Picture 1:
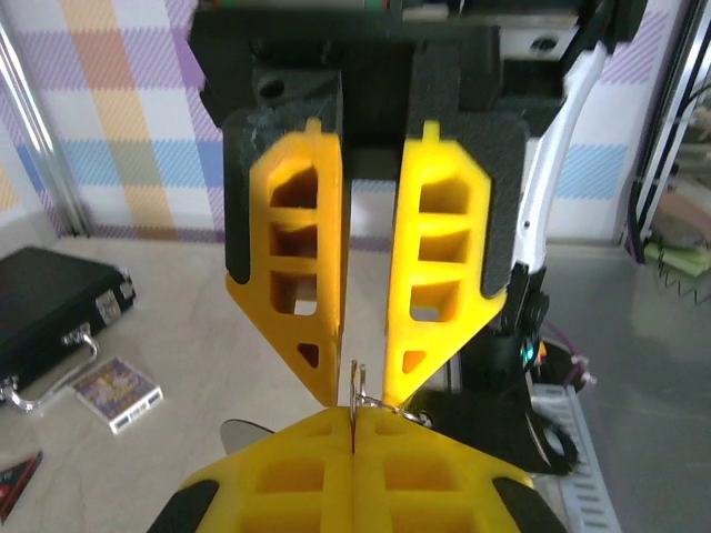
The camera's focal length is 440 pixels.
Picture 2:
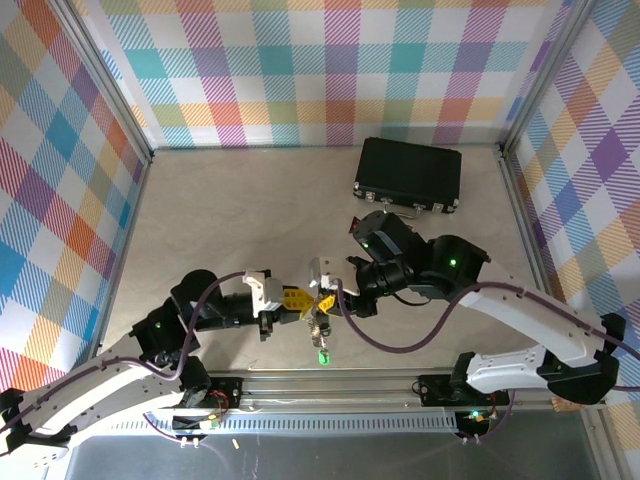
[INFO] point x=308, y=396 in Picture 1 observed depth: 48.0 cm
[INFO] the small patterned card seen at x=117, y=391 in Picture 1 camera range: 47.1 cm
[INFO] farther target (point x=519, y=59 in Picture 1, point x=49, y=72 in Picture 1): Point x=49, y=72 in Picture 1
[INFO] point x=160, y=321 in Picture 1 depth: 59.9 cm
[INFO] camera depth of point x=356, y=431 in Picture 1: 7.8 cm
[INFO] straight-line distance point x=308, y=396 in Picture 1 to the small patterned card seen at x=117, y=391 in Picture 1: 20.8 cm
